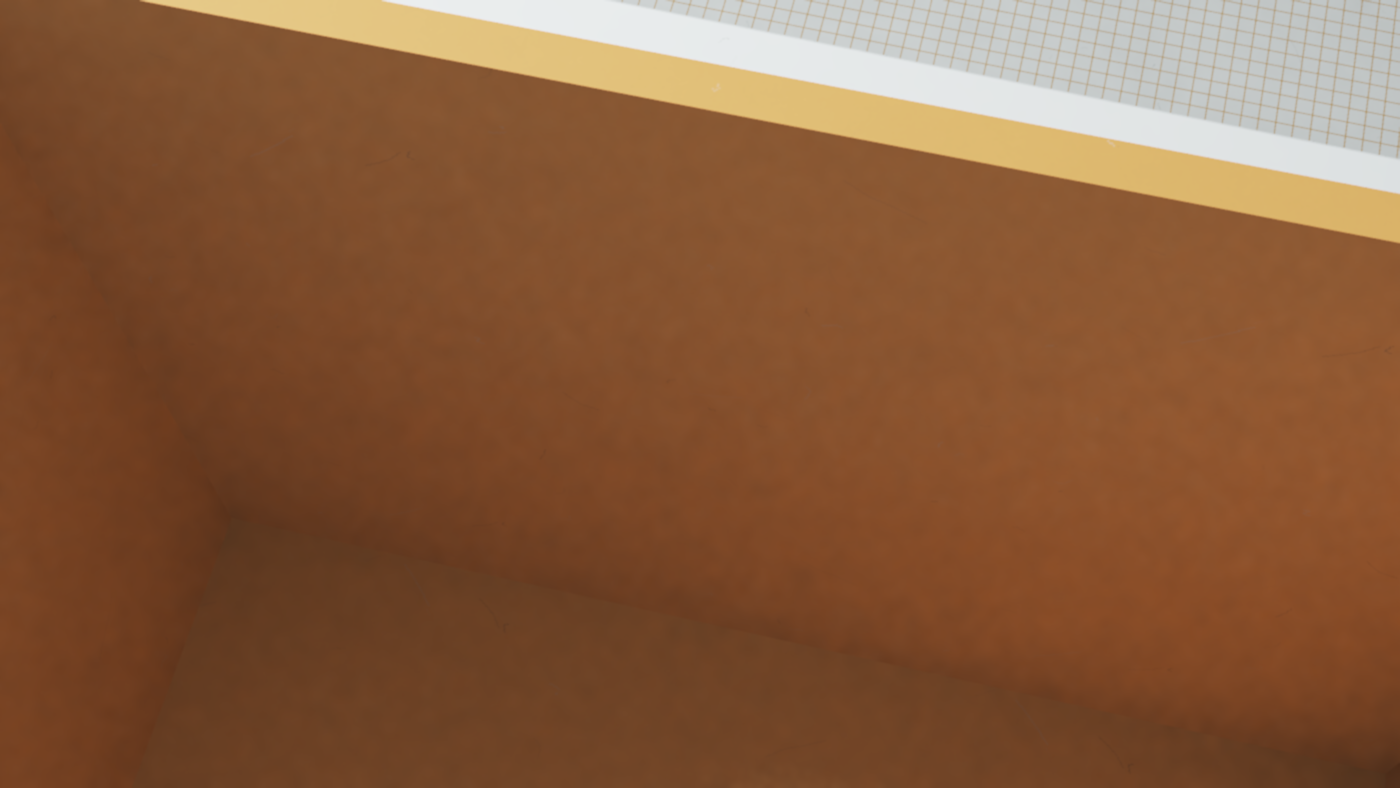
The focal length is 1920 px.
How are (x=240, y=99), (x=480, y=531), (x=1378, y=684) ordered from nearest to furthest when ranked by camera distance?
1. (x=240, y=99)
2. (x=1378, y=684)
3. (x=480, y=531)

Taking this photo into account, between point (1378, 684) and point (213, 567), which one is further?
point (213, 567)

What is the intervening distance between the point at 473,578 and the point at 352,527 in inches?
1.26

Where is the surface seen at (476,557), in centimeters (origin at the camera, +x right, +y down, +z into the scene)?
(-5.4, 3.9, 46.2)

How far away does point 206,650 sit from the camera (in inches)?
18.23

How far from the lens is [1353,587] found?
36.1cm

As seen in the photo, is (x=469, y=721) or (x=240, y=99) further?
(x=469, y=721)

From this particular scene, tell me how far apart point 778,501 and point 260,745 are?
14.9cm

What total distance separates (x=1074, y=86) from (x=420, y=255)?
1211mm

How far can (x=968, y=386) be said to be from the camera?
1.069 feet

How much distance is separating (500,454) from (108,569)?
0.088 metres

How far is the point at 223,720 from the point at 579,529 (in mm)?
102

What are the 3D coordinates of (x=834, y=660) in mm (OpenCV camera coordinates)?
(32, 64, 461)

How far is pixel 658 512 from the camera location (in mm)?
409

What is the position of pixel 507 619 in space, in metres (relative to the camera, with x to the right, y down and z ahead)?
(-0.047, 0.055, 0.466)

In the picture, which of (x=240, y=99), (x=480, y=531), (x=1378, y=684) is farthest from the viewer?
(x=480, y=531)

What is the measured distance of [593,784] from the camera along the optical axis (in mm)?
448

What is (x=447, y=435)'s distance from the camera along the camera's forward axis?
0.399 meters

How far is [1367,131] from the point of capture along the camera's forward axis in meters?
1.454

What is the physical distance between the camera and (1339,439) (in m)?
0.312

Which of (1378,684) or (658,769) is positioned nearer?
(1378,684)

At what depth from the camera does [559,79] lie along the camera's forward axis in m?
0.273

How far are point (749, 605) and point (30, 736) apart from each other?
16.0 centimetres
